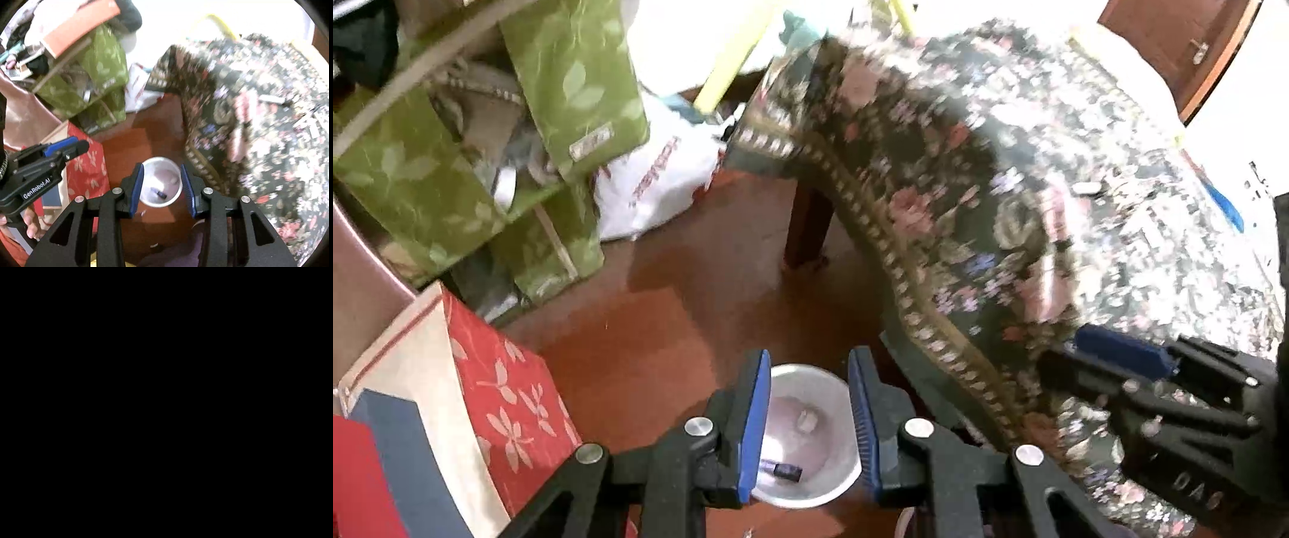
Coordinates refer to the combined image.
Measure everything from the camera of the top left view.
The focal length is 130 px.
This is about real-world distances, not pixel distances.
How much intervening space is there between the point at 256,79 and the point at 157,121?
64.8 cm

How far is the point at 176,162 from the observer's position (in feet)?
2.147

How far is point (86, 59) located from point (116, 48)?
145mm

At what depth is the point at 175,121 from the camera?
765mm

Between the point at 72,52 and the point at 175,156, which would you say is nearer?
the point at 72,52

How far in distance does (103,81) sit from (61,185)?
462 mm

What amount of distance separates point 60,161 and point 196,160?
265mm

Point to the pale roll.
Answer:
(175, 180)

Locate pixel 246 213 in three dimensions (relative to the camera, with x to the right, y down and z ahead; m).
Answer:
(0.051, 0.046, 0.051)

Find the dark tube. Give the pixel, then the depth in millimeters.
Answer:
[161,195], 558 millimeters

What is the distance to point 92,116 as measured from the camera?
0.708 meters

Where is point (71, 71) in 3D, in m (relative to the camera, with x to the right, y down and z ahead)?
(-0.344, -0.250, 0.352)

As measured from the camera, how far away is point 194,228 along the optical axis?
0.435 meters

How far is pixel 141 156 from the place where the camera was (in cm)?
70.5

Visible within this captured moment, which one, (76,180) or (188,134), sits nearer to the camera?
(188,134)

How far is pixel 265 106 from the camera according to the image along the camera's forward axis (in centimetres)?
16.3

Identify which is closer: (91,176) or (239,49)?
(239,49)

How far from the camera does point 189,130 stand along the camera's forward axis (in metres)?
0.327

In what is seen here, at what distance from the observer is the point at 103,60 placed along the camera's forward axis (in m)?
0.382
